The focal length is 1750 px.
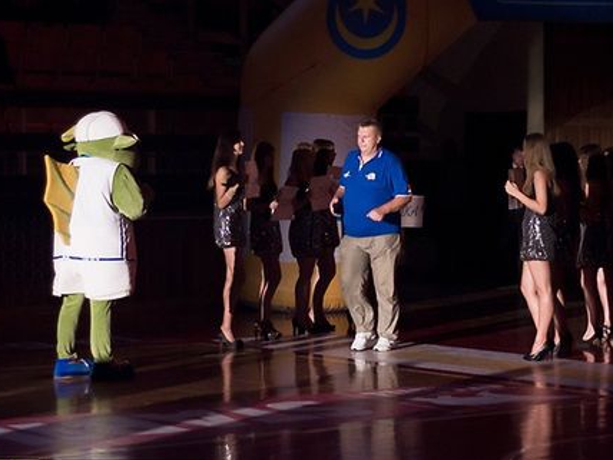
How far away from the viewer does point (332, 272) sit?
51.6ft

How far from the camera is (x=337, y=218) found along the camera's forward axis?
16045mm

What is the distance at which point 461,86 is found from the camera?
2507 cm

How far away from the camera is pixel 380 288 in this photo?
14152mm

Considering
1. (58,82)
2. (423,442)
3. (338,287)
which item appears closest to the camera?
(423,442)

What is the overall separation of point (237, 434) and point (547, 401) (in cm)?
247

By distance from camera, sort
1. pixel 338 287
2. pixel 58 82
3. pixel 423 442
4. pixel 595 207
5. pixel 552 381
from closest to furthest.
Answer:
pixel 423 442, pixel 552 381, pixel 595 207, pixel 338 287, pixel 58 82

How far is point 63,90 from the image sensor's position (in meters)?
19.4

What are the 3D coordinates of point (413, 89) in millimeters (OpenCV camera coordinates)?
(1556, -2047, 25416)

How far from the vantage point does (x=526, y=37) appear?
23.8 meters

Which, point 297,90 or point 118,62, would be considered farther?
point 118,62

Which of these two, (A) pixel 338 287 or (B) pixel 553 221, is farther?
(A) pixel 338 287

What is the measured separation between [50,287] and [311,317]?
125 inches

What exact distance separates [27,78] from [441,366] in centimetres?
935

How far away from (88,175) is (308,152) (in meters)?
3.56

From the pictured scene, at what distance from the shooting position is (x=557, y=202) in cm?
1364

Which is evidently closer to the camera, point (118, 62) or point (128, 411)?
point (128, 411)

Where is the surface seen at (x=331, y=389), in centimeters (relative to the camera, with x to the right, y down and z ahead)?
(17, 111, 1216)

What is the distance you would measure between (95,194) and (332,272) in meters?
3.87

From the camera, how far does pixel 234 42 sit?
952 inches

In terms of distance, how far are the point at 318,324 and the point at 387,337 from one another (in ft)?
5.36

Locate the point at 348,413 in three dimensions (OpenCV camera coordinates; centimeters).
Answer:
(27, 116, 1102)

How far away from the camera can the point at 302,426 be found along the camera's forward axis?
10.5 m
